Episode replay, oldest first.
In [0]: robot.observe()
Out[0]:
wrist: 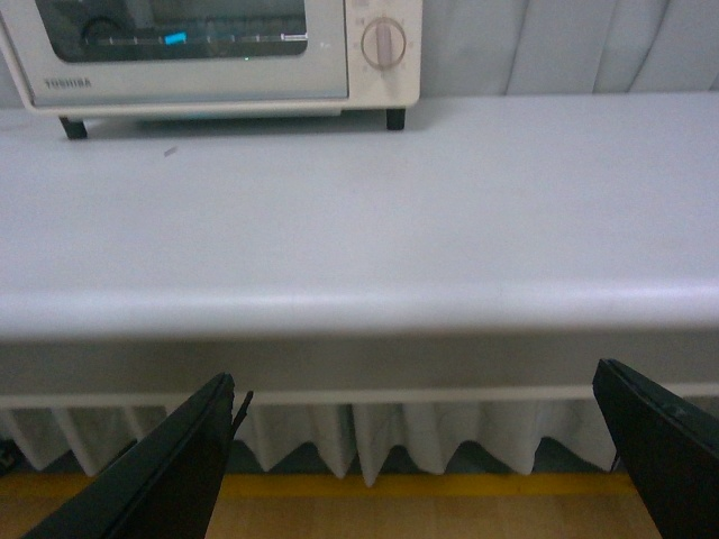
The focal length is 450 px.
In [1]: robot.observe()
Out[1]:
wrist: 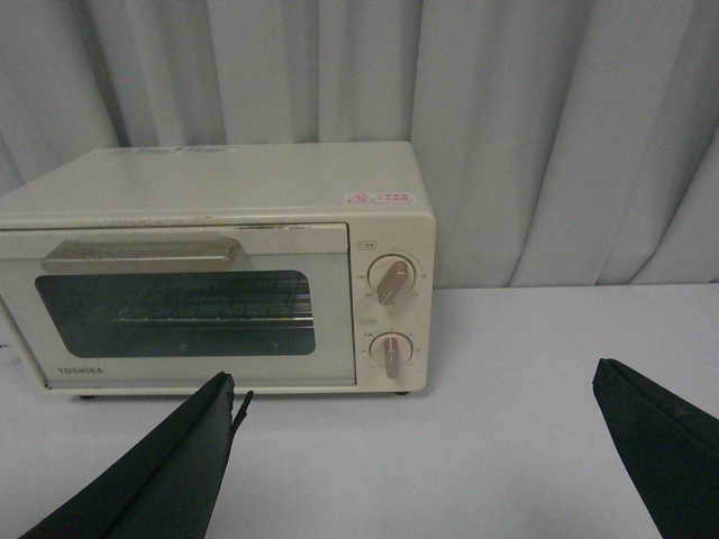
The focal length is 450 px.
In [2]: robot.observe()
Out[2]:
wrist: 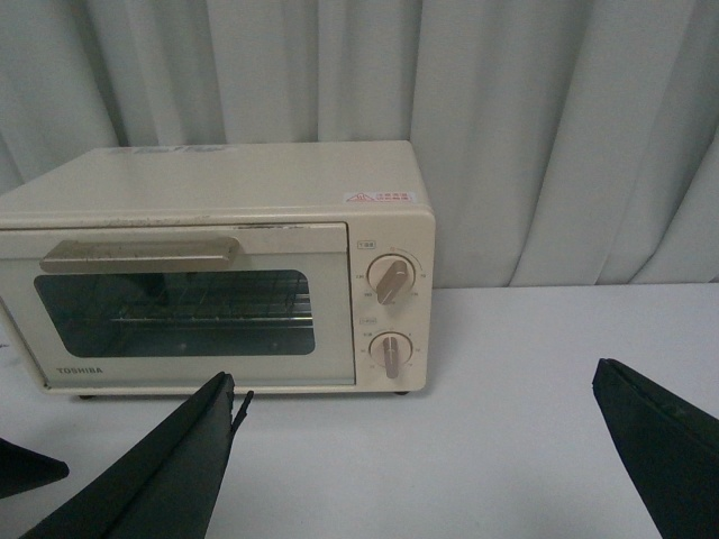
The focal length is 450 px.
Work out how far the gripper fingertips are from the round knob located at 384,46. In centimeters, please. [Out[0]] roughly 40.7 cm
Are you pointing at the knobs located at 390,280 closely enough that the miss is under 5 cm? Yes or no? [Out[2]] no
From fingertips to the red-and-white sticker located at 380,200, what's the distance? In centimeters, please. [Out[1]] roughly 24.9 cm
